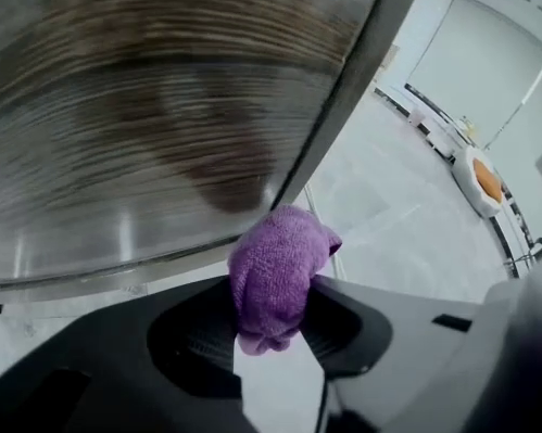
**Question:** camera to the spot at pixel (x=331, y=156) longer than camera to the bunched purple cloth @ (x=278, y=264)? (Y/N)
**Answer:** Y

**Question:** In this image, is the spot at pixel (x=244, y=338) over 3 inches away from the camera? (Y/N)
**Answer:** Y

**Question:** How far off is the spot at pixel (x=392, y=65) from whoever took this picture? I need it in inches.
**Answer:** 71.7 inches

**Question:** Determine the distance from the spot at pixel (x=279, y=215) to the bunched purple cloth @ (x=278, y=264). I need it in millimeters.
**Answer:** 26 millimeters

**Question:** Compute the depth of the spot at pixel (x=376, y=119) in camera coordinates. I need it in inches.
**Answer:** 48.7 inches

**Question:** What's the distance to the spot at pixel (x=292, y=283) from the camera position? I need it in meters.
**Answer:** 0.072 meters

